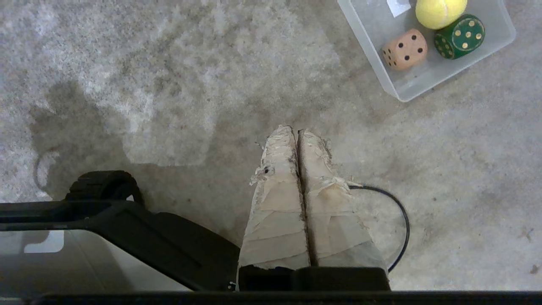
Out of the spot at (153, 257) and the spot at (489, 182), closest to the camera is the spot at (153, 257).
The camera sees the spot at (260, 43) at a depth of 46.9cm.
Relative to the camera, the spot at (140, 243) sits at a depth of 32.3cm.
